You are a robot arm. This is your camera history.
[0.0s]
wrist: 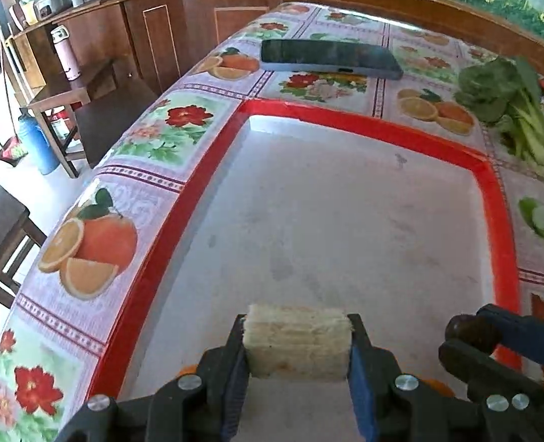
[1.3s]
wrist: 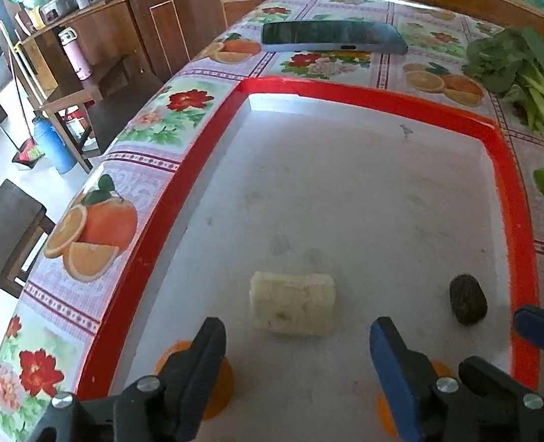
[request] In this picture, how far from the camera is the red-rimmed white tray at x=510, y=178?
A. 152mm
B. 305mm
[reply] A
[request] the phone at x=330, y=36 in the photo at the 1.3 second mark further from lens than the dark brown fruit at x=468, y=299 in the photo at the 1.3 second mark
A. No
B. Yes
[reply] B
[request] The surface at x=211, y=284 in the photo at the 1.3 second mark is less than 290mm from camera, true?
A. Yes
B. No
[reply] A
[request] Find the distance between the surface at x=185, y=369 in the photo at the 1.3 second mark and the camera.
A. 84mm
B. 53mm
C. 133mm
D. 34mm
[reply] A
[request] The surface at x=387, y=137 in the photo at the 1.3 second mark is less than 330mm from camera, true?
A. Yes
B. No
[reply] A
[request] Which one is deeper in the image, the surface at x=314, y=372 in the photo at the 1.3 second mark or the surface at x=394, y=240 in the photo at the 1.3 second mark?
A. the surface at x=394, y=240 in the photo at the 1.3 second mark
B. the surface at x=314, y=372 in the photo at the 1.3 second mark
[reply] A
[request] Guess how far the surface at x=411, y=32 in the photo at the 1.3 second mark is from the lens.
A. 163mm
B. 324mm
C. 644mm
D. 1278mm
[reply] B
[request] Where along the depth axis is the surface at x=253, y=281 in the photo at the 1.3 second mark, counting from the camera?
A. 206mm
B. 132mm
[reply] B
